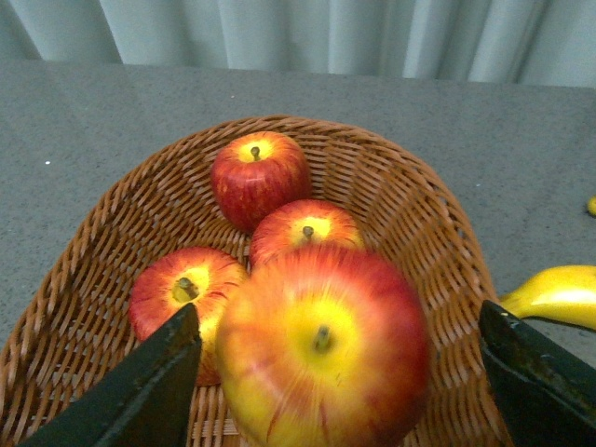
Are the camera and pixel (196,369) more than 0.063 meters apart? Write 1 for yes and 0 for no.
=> 1
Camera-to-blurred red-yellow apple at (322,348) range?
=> roughly 0.096 meters
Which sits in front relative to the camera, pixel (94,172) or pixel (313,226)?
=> pixel (313,226)
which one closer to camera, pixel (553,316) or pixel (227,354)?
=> pixel (227,354)
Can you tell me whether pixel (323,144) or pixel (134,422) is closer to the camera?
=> pixel (134,422)
